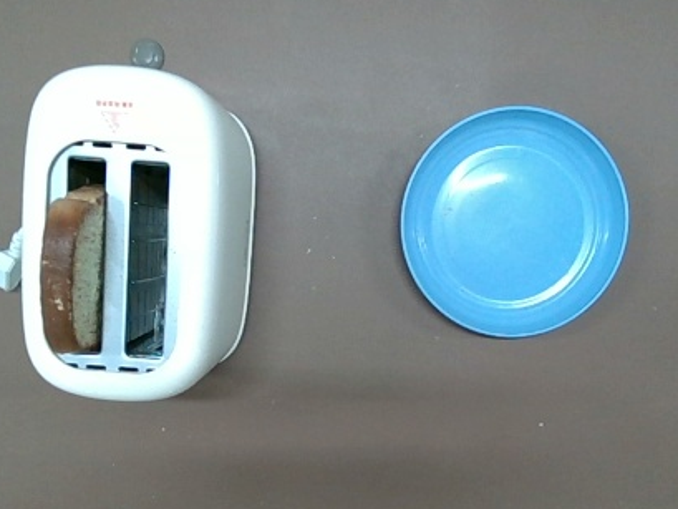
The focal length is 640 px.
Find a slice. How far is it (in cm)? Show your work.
Position in the image: (73, 241)
Opposite edges: (70, 352), (75, 191)
Apparent span = sqrt((75 - 70)**2 + (352 - 191)**2) = 161 px
Real span ~ 10.0 cm
Depth = focal length * real span / apparent span = 640 * 10.0 / 161 = 39.8 cm
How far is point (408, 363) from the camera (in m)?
0.591
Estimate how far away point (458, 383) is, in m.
0.594
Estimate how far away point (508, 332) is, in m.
0.569
